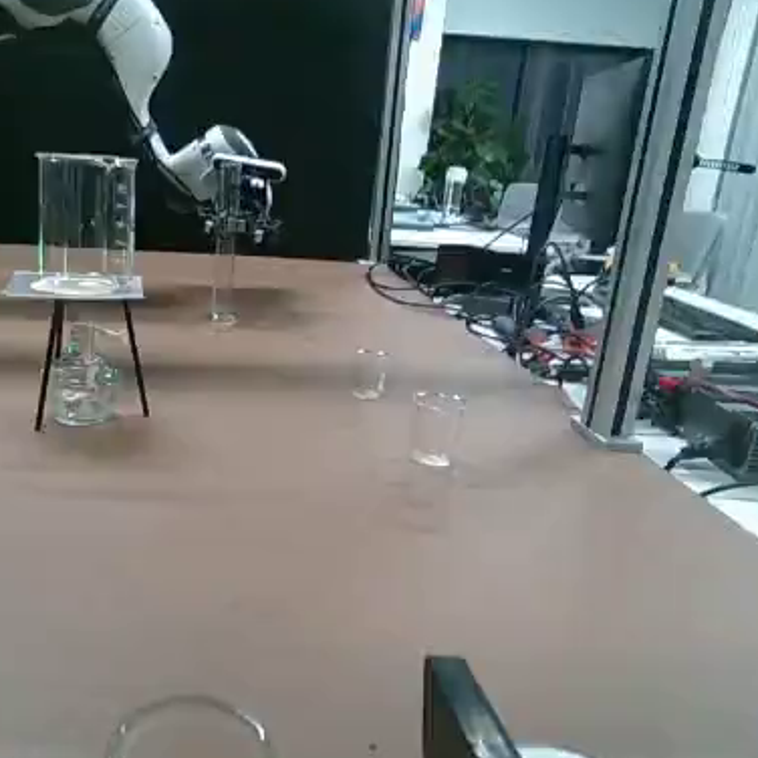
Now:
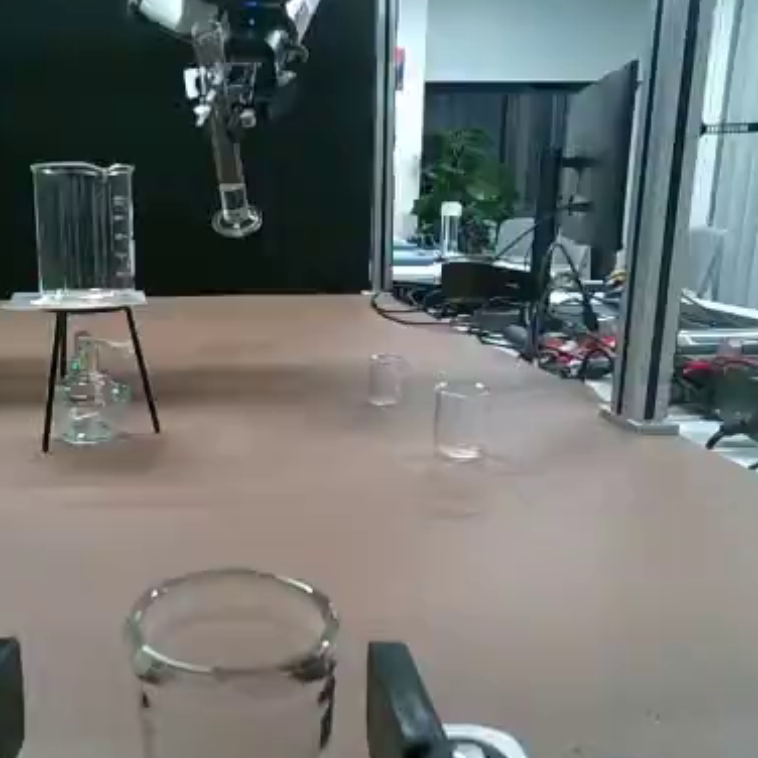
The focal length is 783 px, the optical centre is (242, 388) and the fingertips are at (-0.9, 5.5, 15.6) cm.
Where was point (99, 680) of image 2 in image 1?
[68, 685]
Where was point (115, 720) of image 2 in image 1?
[79, 728]
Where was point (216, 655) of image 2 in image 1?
out of view
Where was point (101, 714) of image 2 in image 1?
[65, 720]
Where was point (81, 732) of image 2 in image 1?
[42, 736]
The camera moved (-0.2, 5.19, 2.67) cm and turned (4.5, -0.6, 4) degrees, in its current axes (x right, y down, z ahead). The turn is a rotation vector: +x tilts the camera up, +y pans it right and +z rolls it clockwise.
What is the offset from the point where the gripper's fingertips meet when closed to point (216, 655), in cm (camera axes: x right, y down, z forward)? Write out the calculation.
In image 1: out of view, so can't triangulate
Estimated depth ≈ 11.4 cm
Right of the camera = (x - centre x) · depth / focal length = (216 - 242) · 11.4 / 783 = -0.4 cm
Down from the camera = (y - centre y) · depth / focal length = (655 - 388) · 11.4 / 783 = 3.9 cm
From the fingertips = (right, down, depth) - fingertips = (-0.4, 3.9, 11.4) - (-0.9, 5.5, 15.6) = (0.5, -1.6, -4.2) cm
Would closing now pinch that exact spot? no
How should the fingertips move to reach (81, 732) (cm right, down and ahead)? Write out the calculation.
In image 1: (42, 736)
Lens distortion: small
With the camera's turn undone = (42, 736) rotated by (-4.5, 0.6, -4) degrees = (71, 825)
Disparity in y = 825 - 732 = 93 px
Pixels from centre = 825 - 388 = 437 px
Depth = (focal length · move down - pixels from centre · move ahead) / disparity = (783 · 5.19 - 437 · 2.67) / 93 = (4063.77 - 1166.79) / 93 = 2896.98 / 93 = 31.2 cm
Right of the camera = (x - centre x) · depth / focal length = (81 - 242) · 31.2 / 783 = -6.4 cm
Down from the camera = (y - centre y) · depth / focal length = (732 - 388) · 31.2 / 783 = 13.7 cm
From the fingertips = (right, down, depth) - fingertips = (-6.4, 13.7, 31.2) - (-0.9, 5.5, 15.6) = (-5.5, 8.2, 15.6) cm
Would closing now pinch that exact spot? no
